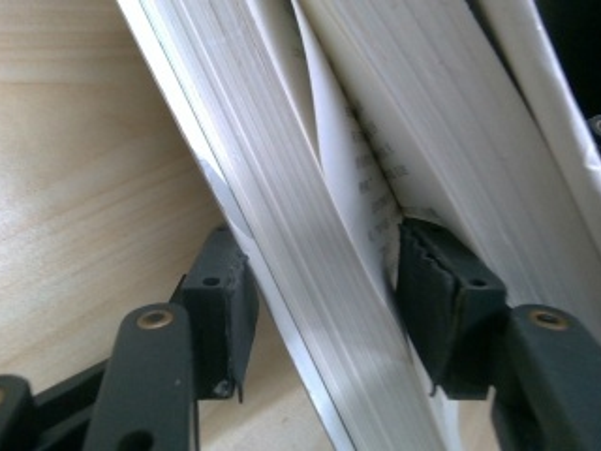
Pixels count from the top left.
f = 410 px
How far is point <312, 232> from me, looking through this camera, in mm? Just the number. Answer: 87
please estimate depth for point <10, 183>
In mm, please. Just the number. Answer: 111
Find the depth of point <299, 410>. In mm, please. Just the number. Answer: 156
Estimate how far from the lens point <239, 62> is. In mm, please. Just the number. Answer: 82
